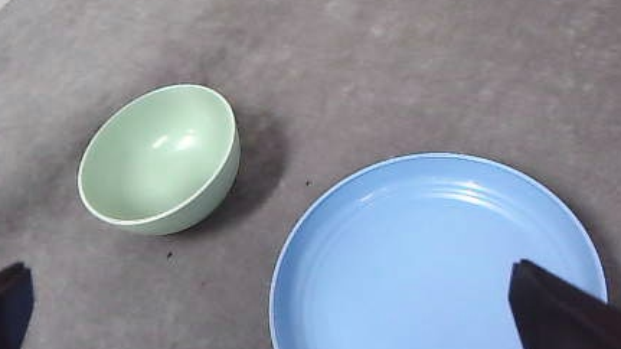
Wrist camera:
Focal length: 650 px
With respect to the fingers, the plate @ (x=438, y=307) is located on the right.
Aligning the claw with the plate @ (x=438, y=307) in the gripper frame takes 10.4 cm right and 18.1 cm down.
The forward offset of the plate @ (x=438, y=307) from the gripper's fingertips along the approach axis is 23.4 cm.
